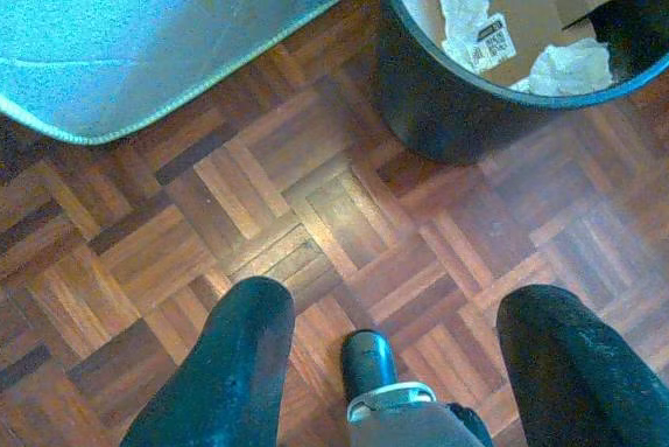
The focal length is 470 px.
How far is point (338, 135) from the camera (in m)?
0.645
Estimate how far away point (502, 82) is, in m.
0.518
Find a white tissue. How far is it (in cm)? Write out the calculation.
Pixel: (575, 69)
Edge pixels: (522, 79), (608, 61)
Size in pixels = √((608 - 522)² + (79 - 61)²) = 88 px
True size ≈ 8.6 cm
Distance = focal length · true size / size in pixels = 470 · 8.6 / 88 = 45.9 cm
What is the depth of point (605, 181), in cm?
65.9
